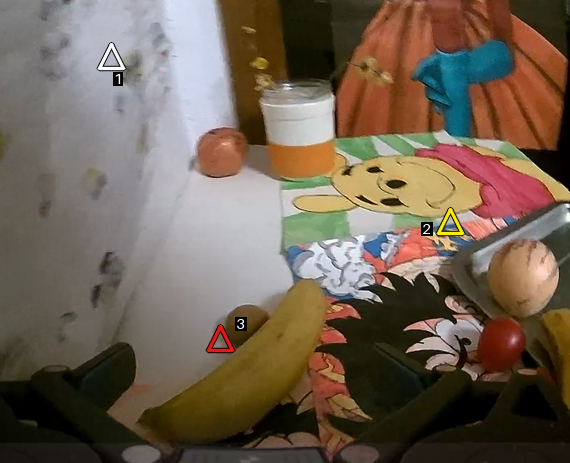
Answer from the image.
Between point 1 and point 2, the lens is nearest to point 1.
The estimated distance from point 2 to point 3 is 9.3 in.
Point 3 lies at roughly 9.0 in from the camera.
